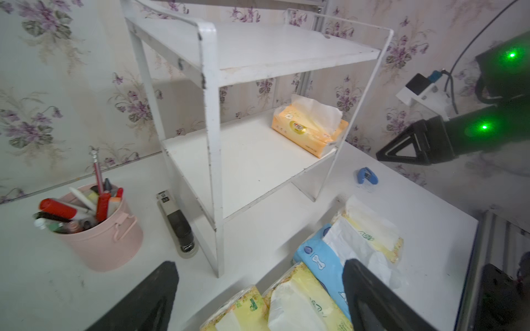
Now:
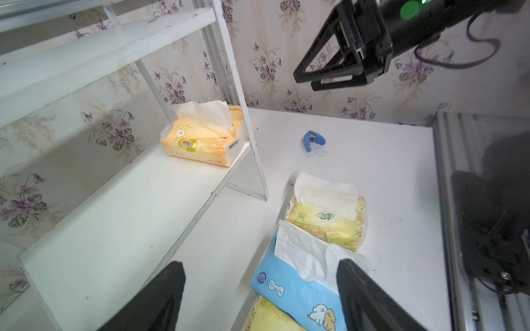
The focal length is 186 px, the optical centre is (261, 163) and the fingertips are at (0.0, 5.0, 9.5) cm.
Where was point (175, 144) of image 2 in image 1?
[287, 123]
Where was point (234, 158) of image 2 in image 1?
[325, 154]
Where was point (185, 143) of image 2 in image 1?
[296, 125]
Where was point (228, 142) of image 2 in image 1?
[329, 140]
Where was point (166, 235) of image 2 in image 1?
[268, 179]
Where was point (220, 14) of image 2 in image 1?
[381, 56]
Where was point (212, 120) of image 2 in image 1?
[320, 119]
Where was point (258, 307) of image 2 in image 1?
[299, 268]
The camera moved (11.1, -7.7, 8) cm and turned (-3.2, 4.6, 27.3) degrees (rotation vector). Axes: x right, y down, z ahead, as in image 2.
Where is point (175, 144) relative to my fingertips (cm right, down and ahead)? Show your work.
In image 1: (287, 123)
Lens distortion: small
Without the rotation = (287, 123) rotated by (3.2, -4.6, -27.3) degrees = (249, 108)
Shift in x = 249 − 175 = 74 px
Pixels from centre = 249 − 261 = -12 px
Depth = (focal length × move right − pixels from centre × move ahead) / shift = (186 × 11.1 − (-12) × 8) / 74 = (2064.6 − (-96)) / 74 = 2160.6 / 74 = 29.2 cm
Right of the camera ≈ -13.5 cm
Down from the camera ≈ -2.7 cm
From the fingertips = (right, down, depth) − fingertips = (-13.5, -2.7, 29.2) − (0.0, 5.0, 9.5) = (-13.5, -7.7, 19.7) cm
Between the fingers? no
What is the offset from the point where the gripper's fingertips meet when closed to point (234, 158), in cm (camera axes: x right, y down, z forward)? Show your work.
In image 1: (325, 154)
Lens distortion: small
Without the rotation = (325, 154) rotated by (3.2, -4.6, -27.3) degrees = (296, 120)
Shift in x = 296 − 234 = 62 px
Pixels from centre = 296 − 261 = 35 px
Depth = (focal length × move right − pixels from centre × move ahead) / shift = (186 × 11.1 − 35 × 8) / 62 = (2064.6 − 280) / 62 = 1784.6 / 62 = 28.8 cm
Right of the camera = (x − centre x) × depth / focal length = (234 − 261) × 28.8 / 186 = -4.2 cm
Down from the camera = (y − centre y) × depth / focal length = (158 − 163) × 28.8 / 186 = -0.8 cm
From the fingertips = (right, down, depth) − fingertips = (-4.2, -0.8, 28.8) − (0.0, 5.0, 9.5) = (-4.2, -5.8, 19.3) cm
Between the fingers? no
